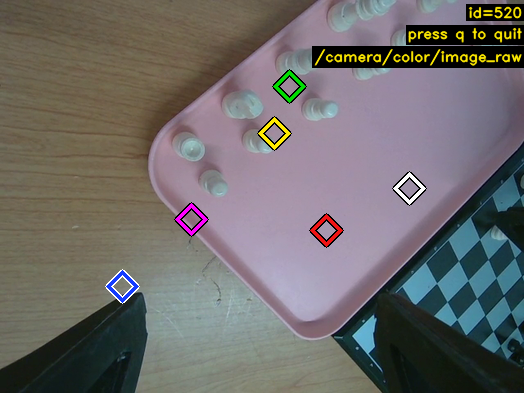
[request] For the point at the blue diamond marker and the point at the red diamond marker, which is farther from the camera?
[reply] The point at the red diamond marker
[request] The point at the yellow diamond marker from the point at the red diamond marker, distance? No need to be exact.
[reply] Approximately 4in
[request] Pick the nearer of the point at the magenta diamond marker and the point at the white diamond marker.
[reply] The point at the magenta diamond marker
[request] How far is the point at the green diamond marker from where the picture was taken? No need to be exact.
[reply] Approximately 9in
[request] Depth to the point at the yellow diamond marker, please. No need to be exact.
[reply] Approximately 9in
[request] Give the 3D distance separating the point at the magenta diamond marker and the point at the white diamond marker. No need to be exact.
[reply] Approximately 8in
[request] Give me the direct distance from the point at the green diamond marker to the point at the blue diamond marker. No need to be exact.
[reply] Approximately 7in
